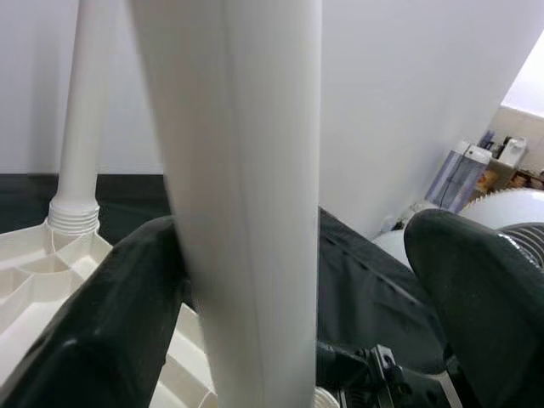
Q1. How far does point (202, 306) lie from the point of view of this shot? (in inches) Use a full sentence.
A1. The depth of point (202, 306) is 3.2 in.

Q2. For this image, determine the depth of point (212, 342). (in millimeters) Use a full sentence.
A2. The distance between the lens and point (212, 342) is 87 mm.

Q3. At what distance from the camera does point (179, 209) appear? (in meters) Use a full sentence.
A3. Point (179, 209) appears at a camera distance of 0.072 m.

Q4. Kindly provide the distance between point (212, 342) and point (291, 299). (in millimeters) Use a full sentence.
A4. The vector from point (212, 342) to point (291, 299) has a length of 24 mm.

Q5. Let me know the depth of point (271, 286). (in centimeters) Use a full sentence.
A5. The camera is separated from point (271, 286) by 7.5 cm.

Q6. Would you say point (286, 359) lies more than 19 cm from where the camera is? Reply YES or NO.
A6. NO.

